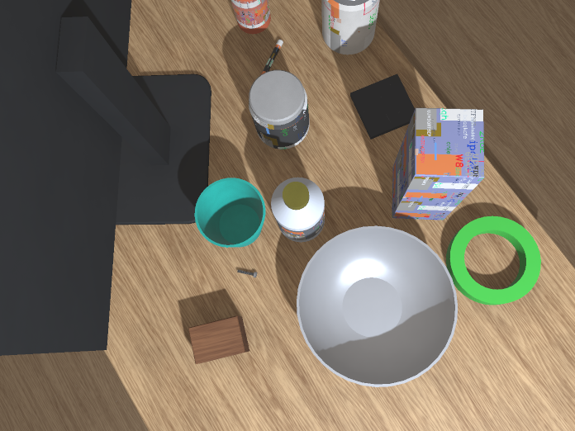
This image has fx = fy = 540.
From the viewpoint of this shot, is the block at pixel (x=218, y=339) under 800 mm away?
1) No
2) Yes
2)
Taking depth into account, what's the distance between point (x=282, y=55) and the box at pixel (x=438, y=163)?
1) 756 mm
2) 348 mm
2)
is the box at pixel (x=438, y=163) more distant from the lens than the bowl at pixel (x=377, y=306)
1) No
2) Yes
1)
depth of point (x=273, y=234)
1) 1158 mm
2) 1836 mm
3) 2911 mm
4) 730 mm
4)
